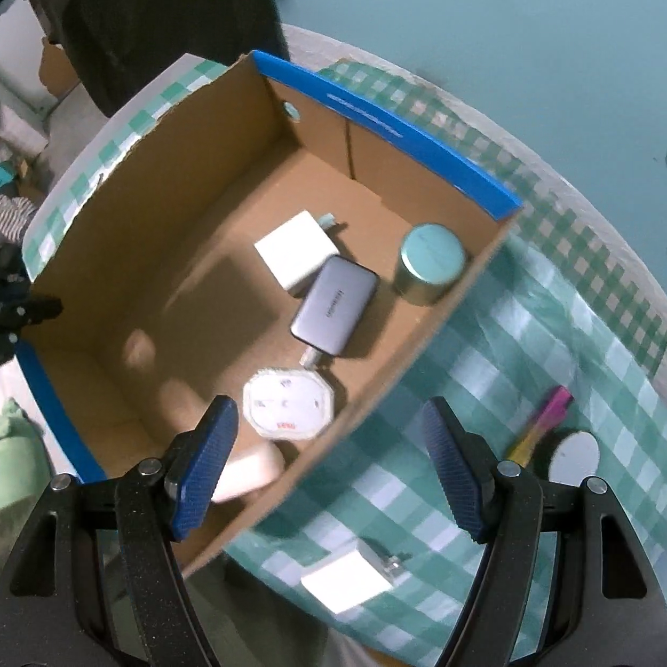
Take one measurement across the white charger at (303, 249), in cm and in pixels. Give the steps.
Physical size ≈ 5.0 cm
Edges: (271, 272), (326, 234)
Apparent size = sqrt((326 - 271)^2 + (272 - 234)^2) = 67 px
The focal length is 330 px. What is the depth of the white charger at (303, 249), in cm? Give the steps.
Distance from the camera = focal length * physical size / apparent size = 330 * 5.0 / 67 = 24.6 cm
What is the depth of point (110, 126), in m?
0.334
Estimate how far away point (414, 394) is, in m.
0.248
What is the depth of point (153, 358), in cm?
27.0
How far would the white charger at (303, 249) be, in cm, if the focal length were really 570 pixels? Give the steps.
Distance from the camera = focal length * physical size / apparent size = 570 * 5.0 / 67 = 42.5 cm
